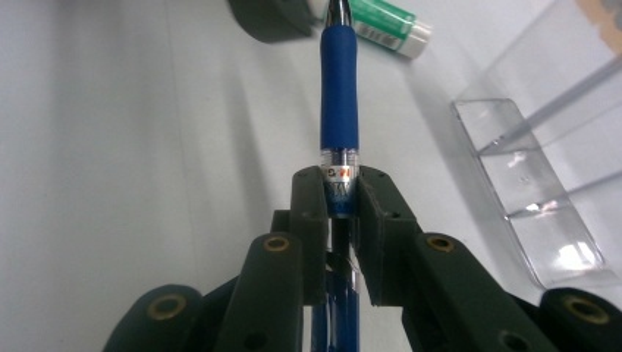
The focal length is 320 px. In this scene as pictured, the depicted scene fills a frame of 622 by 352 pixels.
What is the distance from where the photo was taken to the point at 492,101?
0.228 meters

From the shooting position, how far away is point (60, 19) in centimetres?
17.0

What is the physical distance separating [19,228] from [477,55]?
29.7cm

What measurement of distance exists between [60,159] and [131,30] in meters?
0.085

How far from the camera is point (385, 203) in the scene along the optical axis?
0.260ft

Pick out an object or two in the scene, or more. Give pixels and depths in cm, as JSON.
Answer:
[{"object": "blue pen", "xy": [338, 96], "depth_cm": 9.7}]

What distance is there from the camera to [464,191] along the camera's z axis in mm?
188

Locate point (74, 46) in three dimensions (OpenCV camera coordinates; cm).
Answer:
(-12.4, -6.8, 16.6)

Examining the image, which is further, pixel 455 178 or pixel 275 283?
pixel 455 178

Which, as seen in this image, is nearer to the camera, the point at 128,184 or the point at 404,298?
the point at 404,298

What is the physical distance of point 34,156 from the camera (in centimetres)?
13.9

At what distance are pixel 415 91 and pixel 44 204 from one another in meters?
0.210

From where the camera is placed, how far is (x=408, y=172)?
0.603ft

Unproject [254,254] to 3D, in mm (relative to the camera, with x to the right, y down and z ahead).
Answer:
(-11, 16, 65)

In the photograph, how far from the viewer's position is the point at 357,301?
89 millimetres

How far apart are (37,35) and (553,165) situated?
1.040ft

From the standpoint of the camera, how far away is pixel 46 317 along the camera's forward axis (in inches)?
4.59

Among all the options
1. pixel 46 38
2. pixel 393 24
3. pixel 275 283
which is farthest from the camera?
pixel 393 24
